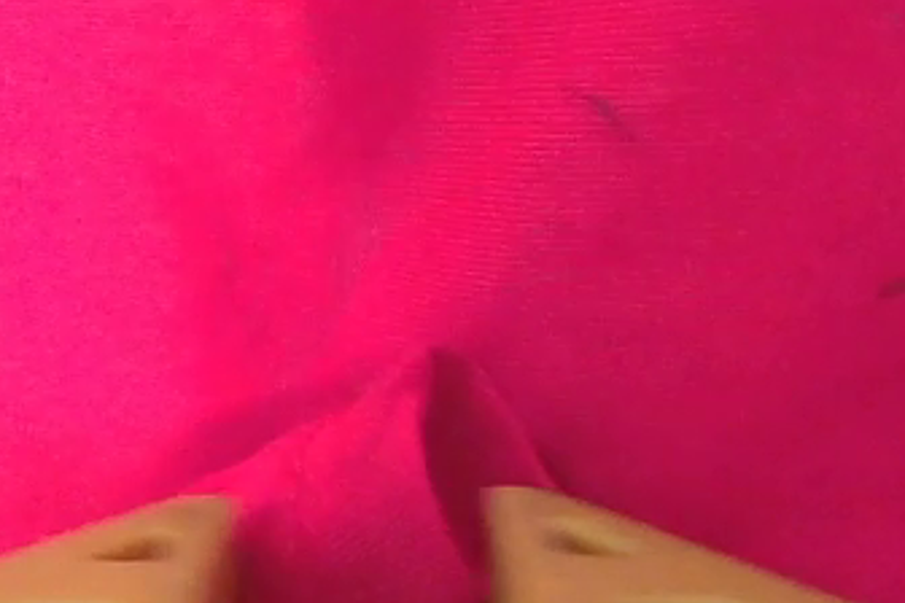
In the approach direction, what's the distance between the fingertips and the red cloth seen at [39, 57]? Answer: 1.4 in
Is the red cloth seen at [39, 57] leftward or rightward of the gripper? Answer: left
